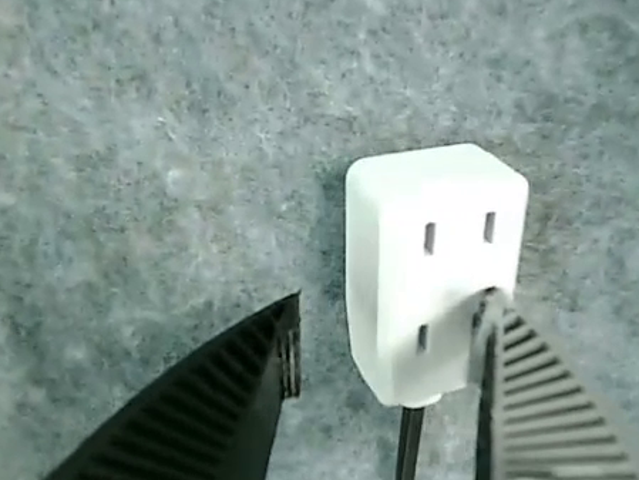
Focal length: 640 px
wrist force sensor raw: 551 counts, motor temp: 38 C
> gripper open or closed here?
It's open, with a clear gap between the two fingers.
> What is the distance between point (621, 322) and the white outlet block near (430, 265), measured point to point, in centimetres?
5.9 centimetres.
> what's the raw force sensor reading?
The wrist force sensor reads 551 counts.
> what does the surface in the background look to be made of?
Gray felt or carpet-like fabric
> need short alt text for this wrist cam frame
Gripper over a white power outlet block
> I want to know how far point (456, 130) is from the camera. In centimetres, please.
12.6 centimetres.
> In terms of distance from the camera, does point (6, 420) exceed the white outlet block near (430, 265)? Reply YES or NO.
YES.
